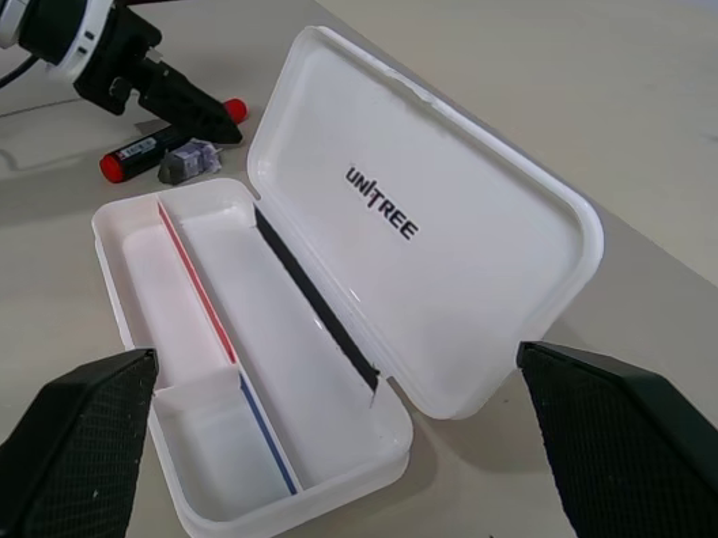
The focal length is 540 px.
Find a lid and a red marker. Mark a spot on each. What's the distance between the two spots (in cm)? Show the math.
Lid: pixel (445, 247), depth ≈ 19.3 cm
Red marker: pixel (143, 154), depth ≈ 33.9 cm
Offset across the image ≈ 17.0 cm
Depth offset = 33.9 - 19.3 = 14.6 cm
Straight-line distance = √(offset across the image² + depth offset²) = √(17.0² + 14.6²) = 22.4 cm
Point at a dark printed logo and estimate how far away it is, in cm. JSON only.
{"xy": [378, 201], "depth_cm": 22.3}
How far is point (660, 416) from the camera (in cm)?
6.8
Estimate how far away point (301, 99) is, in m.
0.27
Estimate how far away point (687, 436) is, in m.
0.06
